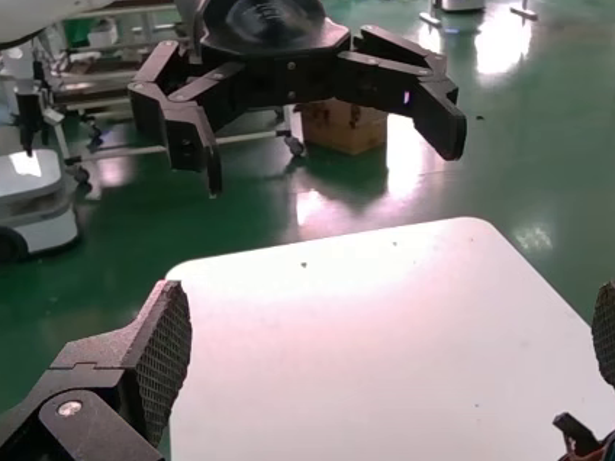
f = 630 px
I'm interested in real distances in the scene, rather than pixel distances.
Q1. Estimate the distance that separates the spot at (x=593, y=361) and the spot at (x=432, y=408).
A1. 0.8 feet

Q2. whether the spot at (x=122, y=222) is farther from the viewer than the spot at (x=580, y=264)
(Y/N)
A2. Y

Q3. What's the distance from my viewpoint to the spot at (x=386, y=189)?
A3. 8.9 feet

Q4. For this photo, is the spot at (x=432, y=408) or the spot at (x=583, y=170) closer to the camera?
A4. the spot at (x=432, y=408)

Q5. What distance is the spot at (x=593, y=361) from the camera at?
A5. 2.6 feet

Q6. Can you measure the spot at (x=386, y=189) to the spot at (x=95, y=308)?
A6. 4.2 feet

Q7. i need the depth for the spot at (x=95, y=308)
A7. 6.8 feet

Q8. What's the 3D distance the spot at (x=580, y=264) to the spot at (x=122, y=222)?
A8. 5.7 feet

